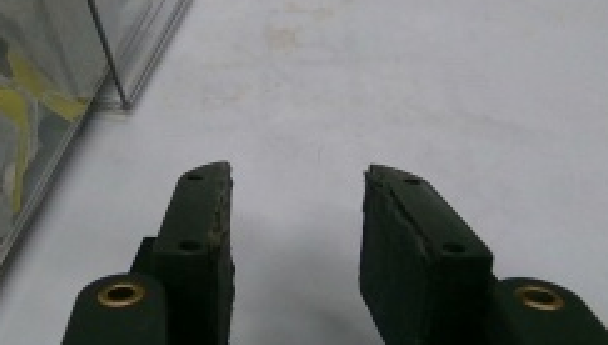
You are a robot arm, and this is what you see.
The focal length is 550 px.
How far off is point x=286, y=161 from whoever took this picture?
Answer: 14.9 centimeters
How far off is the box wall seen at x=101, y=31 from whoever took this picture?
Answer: 13.4 centimeters
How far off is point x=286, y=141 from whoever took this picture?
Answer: 15.3 centimeters
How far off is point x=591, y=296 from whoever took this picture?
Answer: 12.6 centimeters
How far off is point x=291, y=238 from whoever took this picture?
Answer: 13.4 centimeters
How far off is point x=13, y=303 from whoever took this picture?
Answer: 12.2 centimeters
